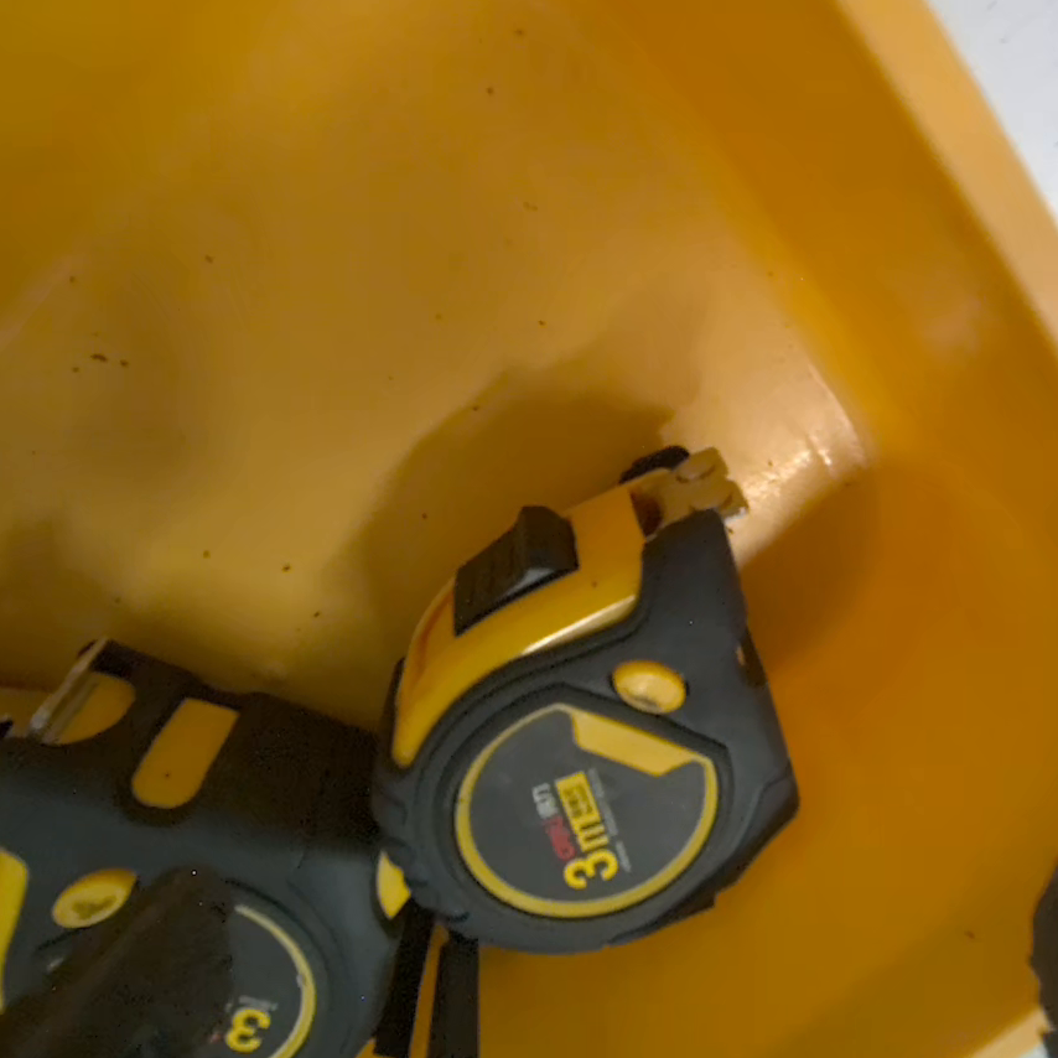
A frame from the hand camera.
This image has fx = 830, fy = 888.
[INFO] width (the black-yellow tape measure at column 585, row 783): 5.5 centimetres.
